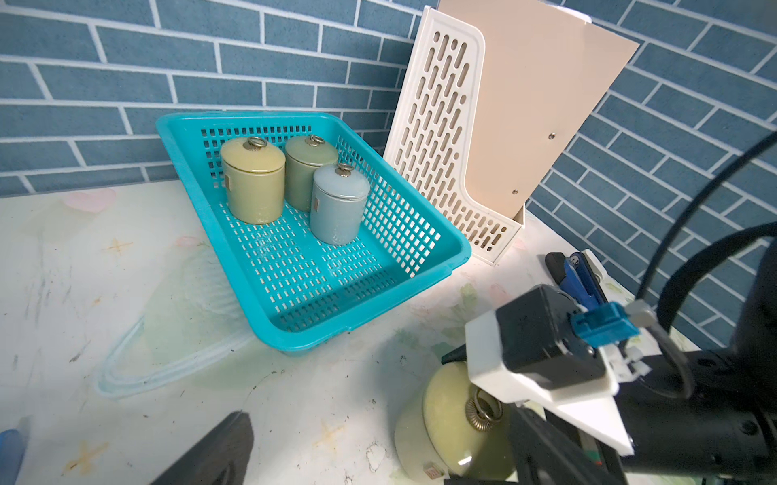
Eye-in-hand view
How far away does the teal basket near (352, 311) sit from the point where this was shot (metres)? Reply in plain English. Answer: About 0.232 m.
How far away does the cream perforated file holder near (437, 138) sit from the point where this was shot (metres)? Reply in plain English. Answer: About 0.410 m.
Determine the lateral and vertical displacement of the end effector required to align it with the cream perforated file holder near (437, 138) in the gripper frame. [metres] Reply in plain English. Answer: The offset is 0.086 m right and 0.055 m up.
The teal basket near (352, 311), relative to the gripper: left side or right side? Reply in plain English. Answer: Left.
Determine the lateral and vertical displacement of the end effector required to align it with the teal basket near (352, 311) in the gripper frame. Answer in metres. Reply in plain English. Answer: To center the teal basket near (352, 311) on the tool axis, the gripper moves 0.024 m left and 0.054 m down.
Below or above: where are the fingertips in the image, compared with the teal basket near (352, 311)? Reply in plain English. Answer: In the image, the fingertips are below the teal basket near (352, 311).
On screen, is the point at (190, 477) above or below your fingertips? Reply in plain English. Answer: In the picture, the point at (190, 477) is below the fingertips.
